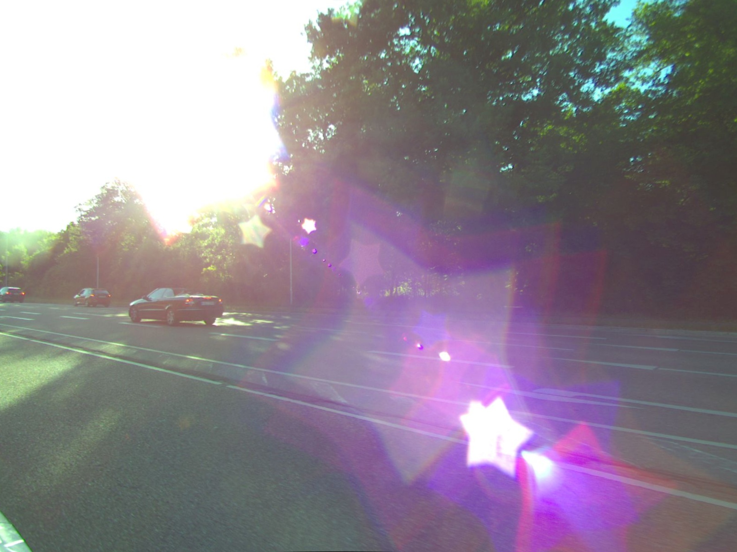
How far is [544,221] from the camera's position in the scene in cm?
1783

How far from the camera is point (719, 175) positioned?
18.5m

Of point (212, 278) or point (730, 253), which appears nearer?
point (730, 253)

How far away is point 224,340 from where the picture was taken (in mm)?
11494

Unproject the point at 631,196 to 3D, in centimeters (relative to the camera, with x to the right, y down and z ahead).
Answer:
(1100, -325, 2002)

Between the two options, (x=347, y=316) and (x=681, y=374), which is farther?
(x=347, y=316)

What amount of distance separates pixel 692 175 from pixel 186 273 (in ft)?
128

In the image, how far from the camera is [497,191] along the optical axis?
1794 centimetres

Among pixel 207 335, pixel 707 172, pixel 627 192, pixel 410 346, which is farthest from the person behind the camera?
pixel 627 192

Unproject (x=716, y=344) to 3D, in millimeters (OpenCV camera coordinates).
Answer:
(8416, 1609, 11694)

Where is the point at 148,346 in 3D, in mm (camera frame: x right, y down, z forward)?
(-5167, 1613, 10476)

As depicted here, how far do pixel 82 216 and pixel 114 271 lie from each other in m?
7.22

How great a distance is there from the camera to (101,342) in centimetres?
1121

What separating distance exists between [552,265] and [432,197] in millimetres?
9323

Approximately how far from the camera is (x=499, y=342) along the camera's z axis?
11.6 metres

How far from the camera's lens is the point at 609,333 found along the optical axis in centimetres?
1441

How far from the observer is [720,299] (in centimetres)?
1888

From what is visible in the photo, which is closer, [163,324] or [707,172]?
[163,324]

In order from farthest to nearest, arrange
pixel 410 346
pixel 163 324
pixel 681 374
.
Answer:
pixel 163 324
pixel 410 346
pixel 681 374

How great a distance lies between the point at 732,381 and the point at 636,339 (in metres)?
5.84

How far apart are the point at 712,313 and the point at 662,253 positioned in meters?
2.89

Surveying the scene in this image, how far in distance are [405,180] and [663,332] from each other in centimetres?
911

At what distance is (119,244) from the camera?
52243 mm
